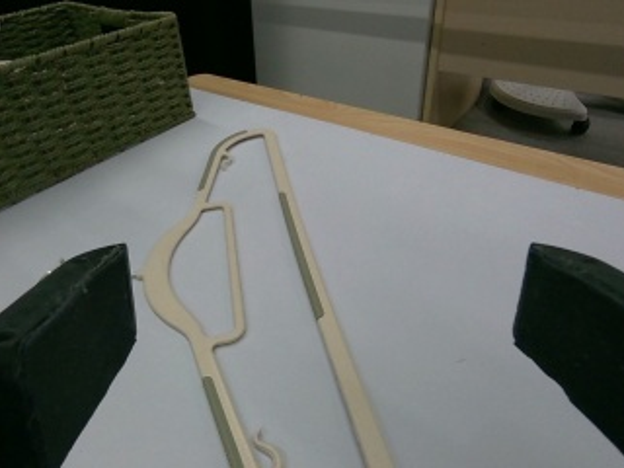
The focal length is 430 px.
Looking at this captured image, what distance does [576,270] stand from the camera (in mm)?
81

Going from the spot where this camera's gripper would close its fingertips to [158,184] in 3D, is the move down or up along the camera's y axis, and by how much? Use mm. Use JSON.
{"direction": "up", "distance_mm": 56}

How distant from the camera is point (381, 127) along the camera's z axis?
20.65 inches

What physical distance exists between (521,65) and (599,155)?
0.529m

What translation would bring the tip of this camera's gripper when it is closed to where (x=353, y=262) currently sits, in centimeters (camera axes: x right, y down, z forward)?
(2.8, 1.4, 20.0)

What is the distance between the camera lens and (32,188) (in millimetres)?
402

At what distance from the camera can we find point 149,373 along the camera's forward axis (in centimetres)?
24.6

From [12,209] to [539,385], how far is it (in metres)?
0.451

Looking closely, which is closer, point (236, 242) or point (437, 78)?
point (236, 242)

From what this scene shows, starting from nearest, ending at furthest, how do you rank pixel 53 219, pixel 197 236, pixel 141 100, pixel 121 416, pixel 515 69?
1. pixel 121 416
2. pixel 197 236
3. pixel 53 219
4. pixel 141 100
5. pixel 515 69

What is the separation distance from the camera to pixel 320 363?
0.248m

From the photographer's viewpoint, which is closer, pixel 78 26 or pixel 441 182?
pixel 441 182

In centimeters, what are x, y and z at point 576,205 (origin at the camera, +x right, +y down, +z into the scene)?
(21.1, -2.3, 35.1)

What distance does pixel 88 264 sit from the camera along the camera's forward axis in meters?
0.078

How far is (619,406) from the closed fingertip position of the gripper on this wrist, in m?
0.067

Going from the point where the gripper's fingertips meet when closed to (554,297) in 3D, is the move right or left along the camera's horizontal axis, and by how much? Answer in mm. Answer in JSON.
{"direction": "right", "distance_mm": 45}

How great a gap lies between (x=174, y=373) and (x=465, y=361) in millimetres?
168

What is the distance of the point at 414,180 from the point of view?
392 millimetres

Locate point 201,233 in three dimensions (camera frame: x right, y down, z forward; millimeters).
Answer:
(-92, -1, 348)

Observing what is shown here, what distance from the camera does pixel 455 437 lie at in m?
0.212

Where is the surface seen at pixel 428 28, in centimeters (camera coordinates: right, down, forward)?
(36.7, -65.4, 136.4)

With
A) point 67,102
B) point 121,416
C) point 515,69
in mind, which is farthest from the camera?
point 515,69

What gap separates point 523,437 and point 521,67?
1350mm

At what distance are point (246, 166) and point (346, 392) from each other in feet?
0.872

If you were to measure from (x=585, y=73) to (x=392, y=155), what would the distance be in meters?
1.102

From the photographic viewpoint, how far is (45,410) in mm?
60

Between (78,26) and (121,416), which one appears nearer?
(121,416)
